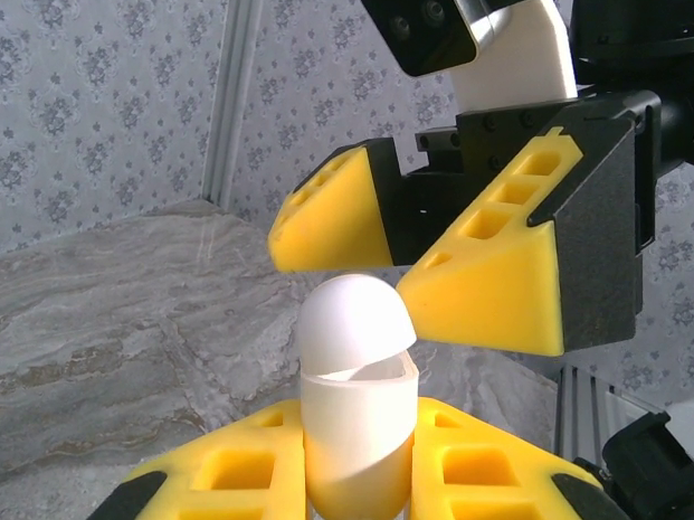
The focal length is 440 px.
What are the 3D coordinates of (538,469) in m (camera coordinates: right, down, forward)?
(0.028, 0.031, 0.063)

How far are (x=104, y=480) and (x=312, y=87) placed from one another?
2.102ft

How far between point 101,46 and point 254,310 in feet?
1.334

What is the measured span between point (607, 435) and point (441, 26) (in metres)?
0.629

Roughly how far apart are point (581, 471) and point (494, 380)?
0.601 m

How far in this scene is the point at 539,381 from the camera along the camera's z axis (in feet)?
2.127

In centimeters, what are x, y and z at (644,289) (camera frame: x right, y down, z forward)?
(43.6, 4.3, 63.2)

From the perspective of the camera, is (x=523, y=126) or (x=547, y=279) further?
(x=523, y=126)

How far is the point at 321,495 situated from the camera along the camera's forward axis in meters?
0.072

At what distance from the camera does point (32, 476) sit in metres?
0.343

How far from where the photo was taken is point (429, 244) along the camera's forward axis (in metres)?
0.217

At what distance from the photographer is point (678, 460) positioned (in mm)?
354

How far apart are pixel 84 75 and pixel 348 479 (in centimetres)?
67.6

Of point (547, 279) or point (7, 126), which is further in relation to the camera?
point (7, 126)

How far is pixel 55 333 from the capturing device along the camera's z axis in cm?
47.0

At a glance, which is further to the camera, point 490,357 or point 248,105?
point 248,105

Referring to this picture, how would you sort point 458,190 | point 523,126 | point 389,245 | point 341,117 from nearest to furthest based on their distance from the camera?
point 523,126
point 458,190
point 389,245
point 341,117

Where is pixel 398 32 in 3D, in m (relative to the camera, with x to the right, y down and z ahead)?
(0.019, -0.084, 0.161)

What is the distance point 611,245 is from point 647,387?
722 millimetres

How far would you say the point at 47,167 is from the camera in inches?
23.06

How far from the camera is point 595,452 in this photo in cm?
55.0

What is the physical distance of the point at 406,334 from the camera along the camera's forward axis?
79 mm

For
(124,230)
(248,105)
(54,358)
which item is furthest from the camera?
(248,105)
